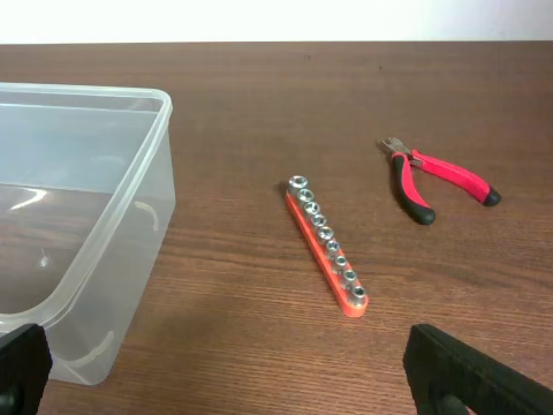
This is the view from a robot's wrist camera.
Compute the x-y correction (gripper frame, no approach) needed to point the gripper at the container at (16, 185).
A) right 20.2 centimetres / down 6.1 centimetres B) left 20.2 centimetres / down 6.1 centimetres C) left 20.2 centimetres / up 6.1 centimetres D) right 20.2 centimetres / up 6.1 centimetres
B
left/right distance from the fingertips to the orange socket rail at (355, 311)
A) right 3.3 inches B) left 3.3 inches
A
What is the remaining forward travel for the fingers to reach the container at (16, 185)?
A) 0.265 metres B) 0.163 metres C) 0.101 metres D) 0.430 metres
A
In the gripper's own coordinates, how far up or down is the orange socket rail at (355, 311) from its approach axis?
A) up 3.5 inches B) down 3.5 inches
B
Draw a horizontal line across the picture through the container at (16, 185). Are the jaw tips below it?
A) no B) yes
B
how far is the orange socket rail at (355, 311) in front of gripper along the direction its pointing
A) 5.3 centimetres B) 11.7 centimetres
B
